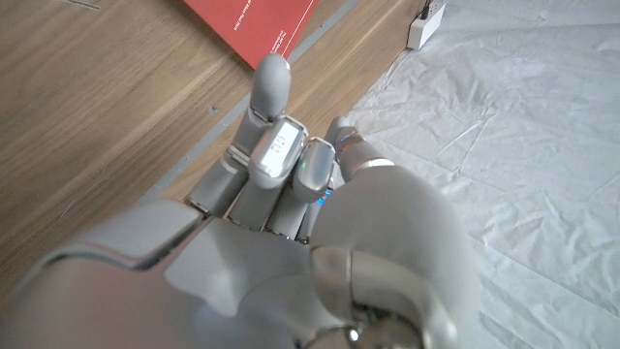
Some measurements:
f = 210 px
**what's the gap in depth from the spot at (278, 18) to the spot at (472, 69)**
~310 millimeters

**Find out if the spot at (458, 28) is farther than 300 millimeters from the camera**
yes

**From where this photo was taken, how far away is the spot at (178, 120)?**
~322 millimeters

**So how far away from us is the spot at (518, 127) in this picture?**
~516 millimeters

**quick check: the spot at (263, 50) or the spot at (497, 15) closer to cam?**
the spot at (263, 50)

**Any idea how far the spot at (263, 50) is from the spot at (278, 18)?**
~47 millimeters

